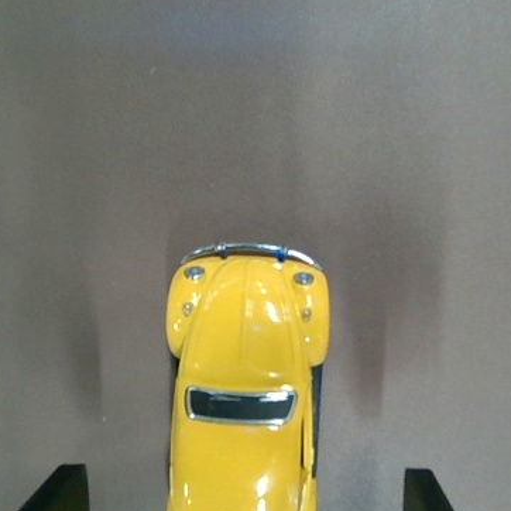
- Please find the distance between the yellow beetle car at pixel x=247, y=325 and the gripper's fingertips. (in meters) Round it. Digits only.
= 0.05
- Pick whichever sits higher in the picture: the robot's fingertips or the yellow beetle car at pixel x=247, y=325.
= the yellow beetle car at pixel x=247, y=325
